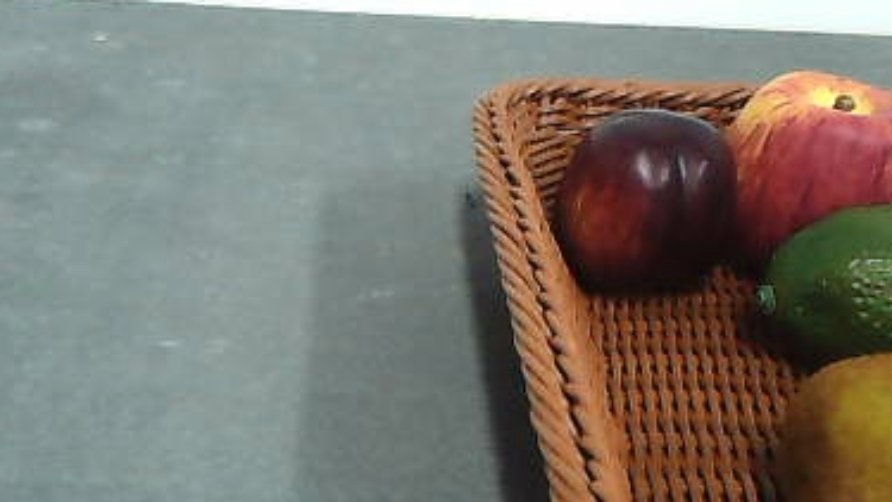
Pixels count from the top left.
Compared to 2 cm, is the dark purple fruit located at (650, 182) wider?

yes

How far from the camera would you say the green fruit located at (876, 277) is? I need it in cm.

~32.8 cm

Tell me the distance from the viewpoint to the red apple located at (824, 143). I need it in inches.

~14.4 in

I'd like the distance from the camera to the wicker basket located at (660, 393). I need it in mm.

~344 mm

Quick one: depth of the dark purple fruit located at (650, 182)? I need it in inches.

~14.4 in

